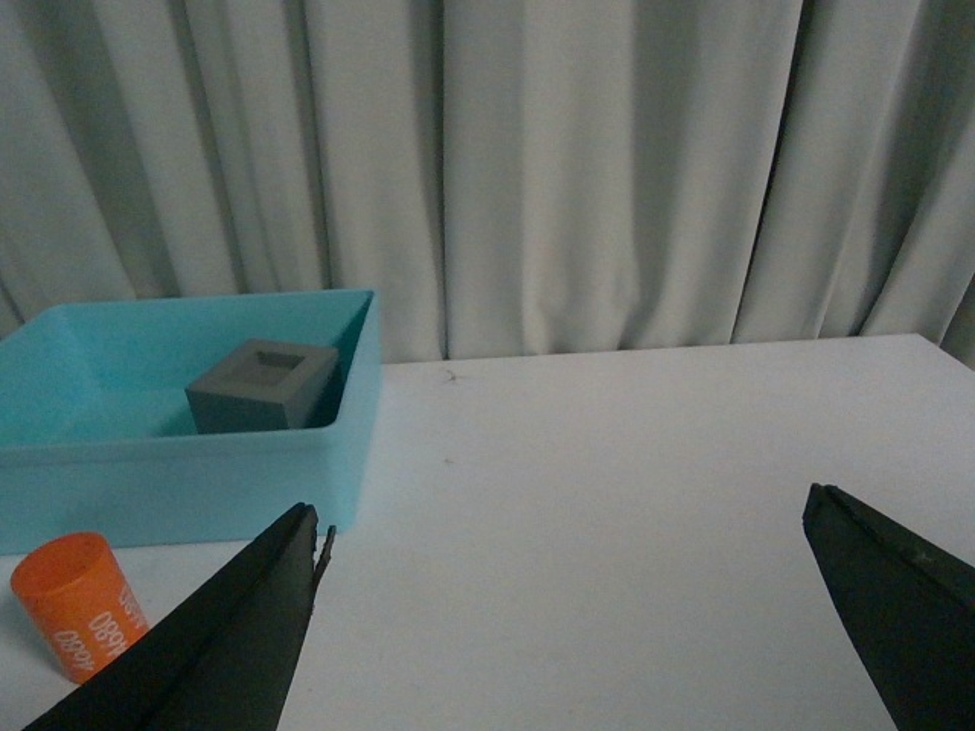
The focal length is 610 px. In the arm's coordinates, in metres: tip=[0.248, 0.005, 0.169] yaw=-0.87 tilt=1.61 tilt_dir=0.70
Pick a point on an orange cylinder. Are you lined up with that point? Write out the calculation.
Orange cylinder: pixel (76, 608)
Going straight down, the gripper lands: below the picture
Gap right in the picture ≈ -0.242 m
Gap up in the picture ≈ 0.156 m
Picture right, in the arm's axes = (cos(yaw), sin(yaw)) = (cos(-0.87), sin(-0.87)) = (0.645, -0.764)
Picture up, in the arm's axes = (-sin(yaw), cos(yaw)) = (0.764, 0.645)
Move = gap right * picture right + gap up * picture up = -0.242 * (0.645, -0.764) + 0.156 * (0.764, 0.645) = (-0.037, 0.286) m
Target = tip + move = (0.248, 0.005) + (-0.037, 0.286) = (0.211, 0.291) m
Length of the move = sqrt((-0.037)^2 + 0.286^2) = 0.288 m
Lined up (within 0.02 m)? 0.288 >= 0.02, so no
